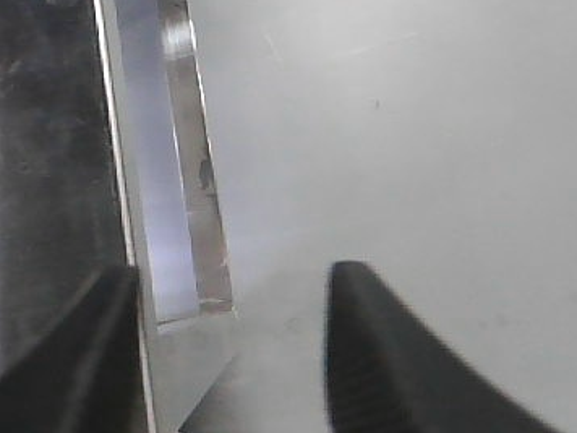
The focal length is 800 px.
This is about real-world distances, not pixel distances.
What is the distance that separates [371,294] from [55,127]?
0.18 meters

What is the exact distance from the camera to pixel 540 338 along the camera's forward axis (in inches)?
41.19

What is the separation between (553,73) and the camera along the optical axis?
42.32 inches

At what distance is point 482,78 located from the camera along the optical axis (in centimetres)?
106.6

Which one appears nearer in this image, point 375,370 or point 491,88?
point 375,370

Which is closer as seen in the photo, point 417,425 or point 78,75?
point 417,425

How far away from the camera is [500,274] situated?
105.2 centimetres

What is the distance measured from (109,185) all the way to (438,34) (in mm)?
884

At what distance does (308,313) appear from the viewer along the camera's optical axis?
1.04 meters

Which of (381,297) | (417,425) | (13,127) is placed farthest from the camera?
(13,127)

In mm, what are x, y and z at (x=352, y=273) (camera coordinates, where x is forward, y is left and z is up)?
(121, -9, -8)

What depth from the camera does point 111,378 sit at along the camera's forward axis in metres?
0.10

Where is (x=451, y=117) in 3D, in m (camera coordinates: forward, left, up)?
(1.059, -0.212, 0.130)

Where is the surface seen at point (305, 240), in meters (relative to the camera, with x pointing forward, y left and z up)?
(1.044, -0.021, -0.031)

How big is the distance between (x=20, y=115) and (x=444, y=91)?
0.87 m

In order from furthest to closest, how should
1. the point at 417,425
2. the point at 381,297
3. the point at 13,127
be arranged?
1. the point at 13,127
2. the point at 381,297
3. the point at 417,425

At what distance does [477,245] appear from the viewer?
1052mm

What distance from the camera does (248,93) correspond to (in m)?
1.05

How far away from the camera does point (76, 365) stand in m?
0.09

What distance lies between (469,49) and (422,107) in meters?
0.10

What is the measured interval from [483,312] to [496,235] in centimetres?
9.7

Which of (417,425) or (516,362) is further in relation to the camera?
(516,362)

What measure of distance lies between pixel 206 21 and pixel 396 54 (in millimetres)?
259
